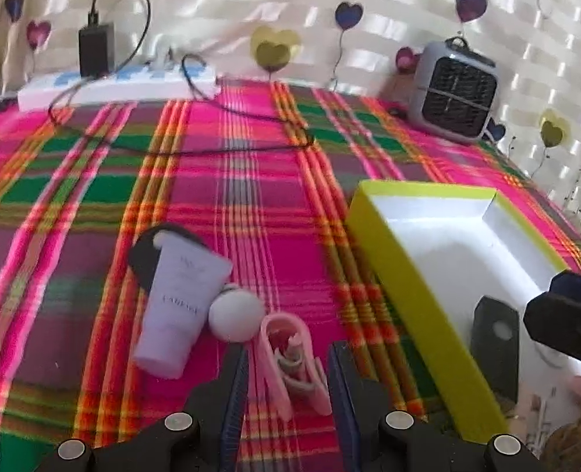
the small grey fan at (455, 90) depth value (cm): 40.7
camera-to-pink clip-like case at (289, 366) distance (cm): 14.6
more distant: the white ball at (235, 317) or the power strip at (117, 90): power strip
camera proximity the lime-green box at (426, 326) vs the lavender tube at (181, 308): lavender tube
